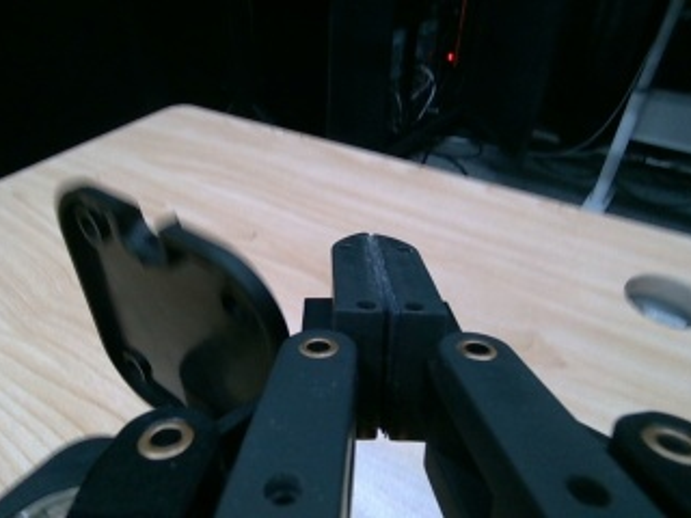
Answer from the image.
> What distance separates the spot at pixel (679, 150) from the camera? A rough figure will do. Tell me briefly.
Roughly 120 cm from the viewpoint.
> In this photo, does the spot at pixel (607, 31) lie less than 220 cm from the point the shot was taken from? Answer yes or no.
Yes
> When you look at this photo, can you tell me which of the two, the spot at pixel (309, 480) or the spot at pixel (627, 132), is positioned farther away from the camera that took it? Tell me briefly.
It's the spot at pixel (627, 132).
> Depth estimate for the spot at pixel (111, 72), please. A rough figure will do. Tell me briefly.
That's 106 cm.
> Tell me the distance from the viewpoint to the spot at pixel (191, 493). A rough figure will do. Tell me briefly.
Depth: 5 cm.
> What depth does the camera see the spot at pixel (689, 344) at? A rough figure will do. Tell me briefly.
Its depth is about 28 cm.
